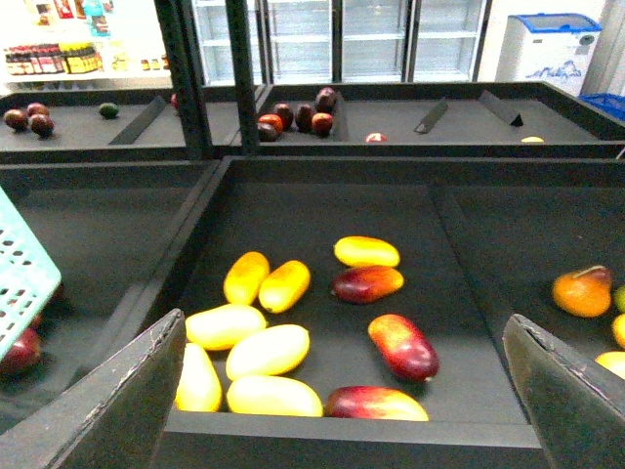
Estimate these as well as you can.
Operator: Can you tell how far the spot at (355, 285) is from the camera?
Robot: The distance between the camera and the spot at (355, 285) comes out to 63.1 centimetres.
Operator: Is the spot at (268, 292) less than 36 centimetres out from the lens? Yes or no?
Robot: no
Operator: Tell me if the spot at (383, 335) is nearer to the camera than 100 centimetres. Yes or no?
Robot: yes
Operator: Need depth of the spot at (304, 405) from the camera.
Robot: The spot at (304, 405) appears at a camera distance of 45.0 centimetres.
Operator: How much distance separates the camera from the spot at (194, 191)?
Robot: From the viewpoint of this photo, the spot at (194, 191) is 86.2 centimetres away.
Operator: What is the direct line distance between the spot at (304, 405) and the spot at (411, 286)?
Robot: The vector from the spot at (304, 405) to the spot at (411, 286) has a length of 31.2 centimetres.
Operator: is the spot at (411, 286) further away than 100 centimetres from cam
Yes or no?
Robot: no
